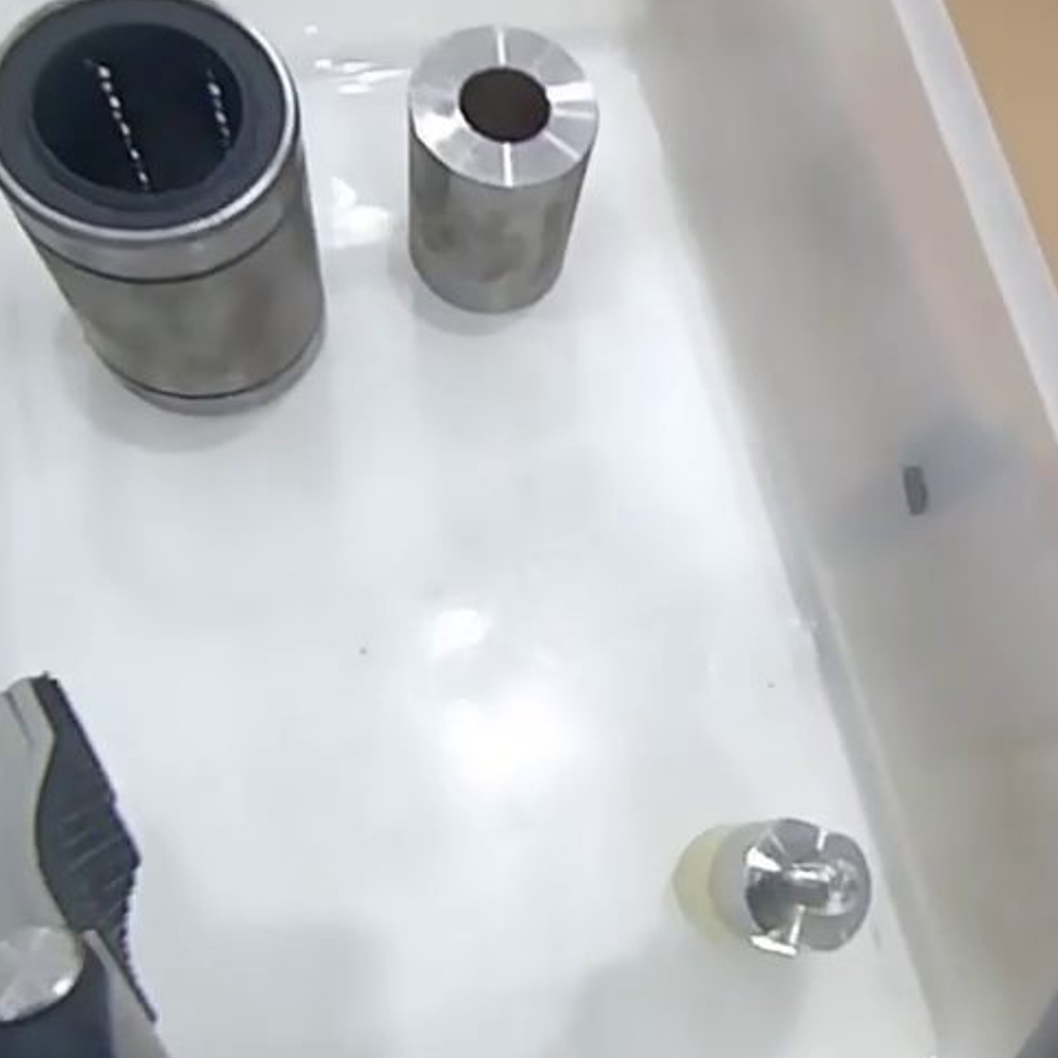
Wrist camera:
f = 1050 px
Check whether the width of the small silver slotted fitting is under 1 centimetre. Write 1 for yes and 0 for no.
0
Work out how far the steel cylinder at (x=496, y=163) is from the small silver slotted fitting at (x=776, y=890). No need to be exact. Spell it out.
Fifteen centimetres
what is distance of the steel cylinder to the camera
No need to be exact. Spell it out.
Twenty-one centimetres
